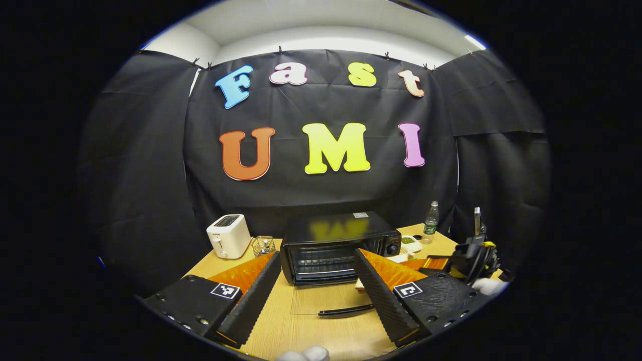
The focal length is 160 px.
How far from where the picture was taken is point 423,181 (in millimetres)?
825

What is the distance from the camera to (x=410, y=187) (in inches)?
32.42

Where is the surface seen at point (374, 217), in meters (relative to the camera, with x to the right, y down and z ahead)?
(0.190, 0.131, 0.520)

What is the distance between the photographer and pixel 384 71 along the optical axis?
30.12 inches

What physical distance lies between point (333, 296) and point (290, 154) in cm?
72.0

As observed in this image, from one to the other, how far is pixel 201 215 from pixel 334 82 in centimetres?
120.4

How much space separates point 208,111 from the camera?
2.282 ft

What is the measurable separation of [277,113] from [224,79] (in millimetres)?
528

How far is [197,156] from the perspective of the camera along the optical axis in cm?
70.8

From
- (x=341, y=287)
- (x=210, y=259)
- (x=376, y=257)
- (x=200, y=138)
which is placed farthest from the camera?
(x=200, y=138)

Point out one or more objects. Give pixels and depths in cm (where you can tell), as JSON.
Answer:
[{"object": "wooden table", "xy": [301, 336]}, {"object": "white toaster", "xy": [228, 235], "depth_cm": 51.2}, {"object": "small wire basket", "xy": [263, 245]}]

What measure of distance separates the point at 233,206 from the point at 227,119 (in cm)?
56.1

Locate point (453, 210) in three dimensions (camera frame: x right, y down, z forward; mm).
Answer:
(1000, 220, 870)

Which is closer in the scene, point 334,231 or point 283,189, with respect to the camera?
point 334,231

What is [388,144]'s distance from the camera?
0.802m

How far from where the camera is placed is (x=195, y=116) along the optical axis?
0.671m

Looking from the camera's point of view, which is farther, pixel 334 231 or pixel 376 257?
pixel 334 231

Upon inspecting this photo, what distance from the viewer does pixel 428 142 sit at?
0.804 m
